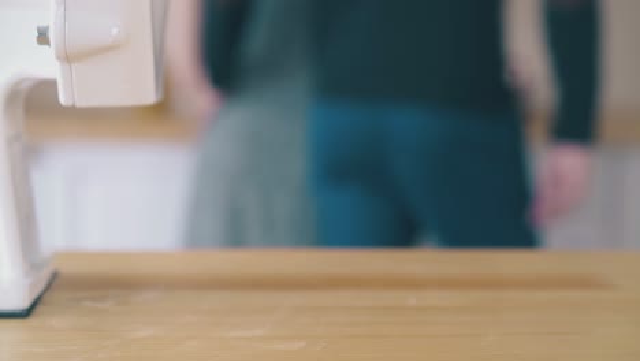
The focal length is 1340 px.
What is the distance between the camera and the dark trousers? Answer: 8.0 ft.
